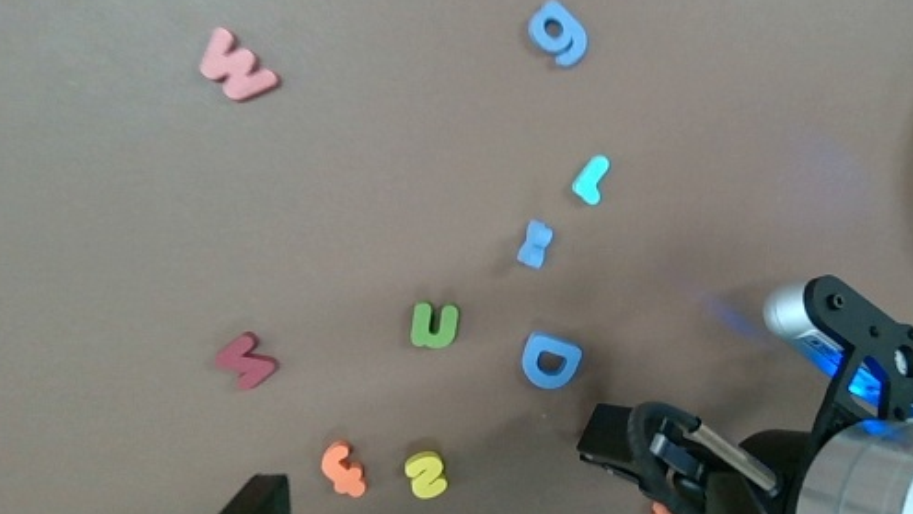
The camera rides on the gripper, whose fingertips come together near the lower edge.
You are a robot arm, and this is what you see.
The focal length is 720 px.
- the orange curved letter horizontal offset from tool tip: left by 10.1 cm
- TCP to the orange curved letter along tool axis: 21.5 cm
